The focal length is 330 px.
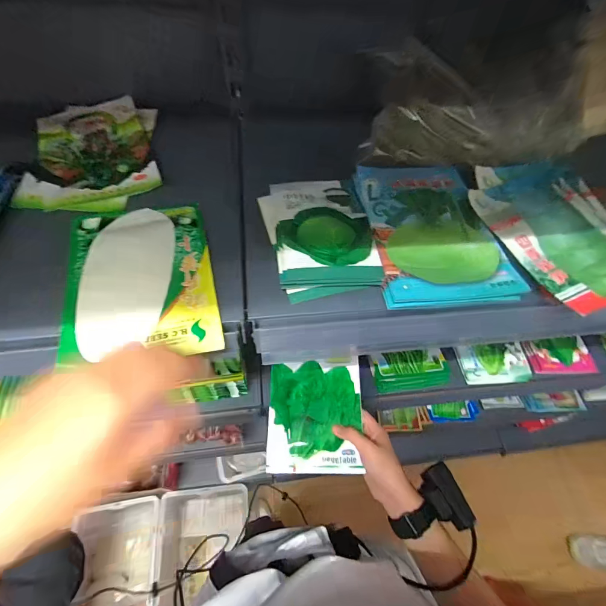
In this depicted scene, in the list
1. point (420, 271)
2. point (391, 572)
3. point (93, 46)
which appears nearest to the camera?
point (420, 271)

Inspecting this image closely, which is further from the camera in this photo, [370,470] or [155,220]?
[370,470]

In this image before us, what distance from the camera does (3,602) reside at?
29.51 inches

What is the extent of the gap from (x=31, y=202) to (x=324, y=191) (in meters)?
0.320

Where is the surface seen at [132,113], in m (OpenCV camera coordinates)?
(-0.229, -0.255, 0.450)

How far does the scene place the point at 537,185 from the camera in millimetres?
392

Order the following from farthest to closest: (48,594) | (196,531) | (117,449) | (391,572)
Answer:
(196,531), (48,594), (391,572), (117,449)

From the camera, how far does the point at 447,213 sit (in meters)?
0.369

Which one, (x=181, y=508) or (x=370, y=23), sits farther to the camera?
(x=181, y=508)

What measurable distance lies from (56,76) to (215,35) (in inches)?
13.27

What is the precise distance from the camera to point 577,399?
98.7cm

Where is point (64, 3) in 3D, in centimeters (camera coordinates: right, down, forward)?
(-35.6, -44.7, 49.9)

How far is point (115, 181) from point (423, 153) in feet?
1.204

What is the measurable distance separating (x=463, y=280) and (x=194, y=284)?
254mm

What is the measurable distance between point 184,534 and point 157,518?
18.2cm

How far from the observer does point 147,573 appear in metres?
1.060

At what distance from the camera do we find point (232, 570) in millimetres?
443

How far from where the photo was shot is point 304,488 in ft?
3.951

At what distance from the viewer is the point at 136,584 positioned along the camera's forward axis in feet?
3.441

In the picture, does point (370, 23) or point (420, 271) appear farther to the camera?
point (370, 23)

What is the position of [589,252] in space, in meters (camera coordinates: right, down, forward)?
(0.282, -0.050, 0.330)

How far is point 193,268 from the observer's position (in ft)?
1.060

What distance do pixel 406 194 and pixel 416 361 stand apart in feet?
1.056
